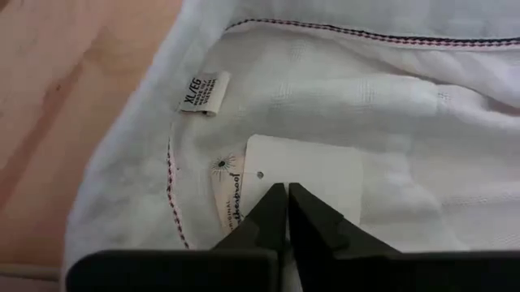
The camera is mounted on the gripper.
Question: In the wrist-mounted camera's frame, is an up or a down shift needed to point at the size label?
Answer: Up

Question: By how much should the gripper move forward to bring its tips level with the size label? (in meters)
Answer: 0.017m

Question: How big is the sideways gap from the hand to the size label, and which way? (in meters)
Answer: 0.035m to the left

